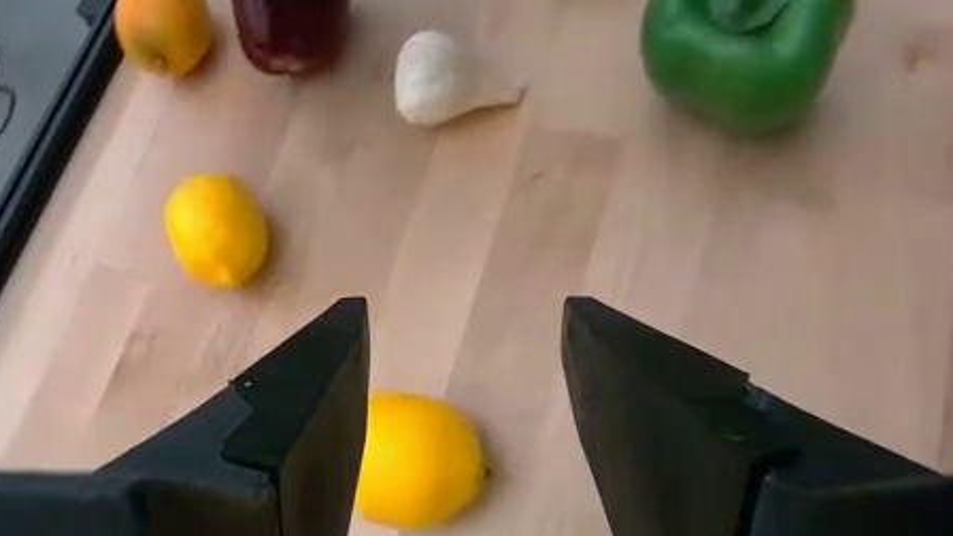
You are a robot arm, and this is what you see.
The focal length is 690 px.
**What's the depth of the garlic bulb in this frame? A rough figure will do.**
~35 centimeters

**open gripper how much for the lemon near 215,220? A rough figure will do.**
~5 centimeters

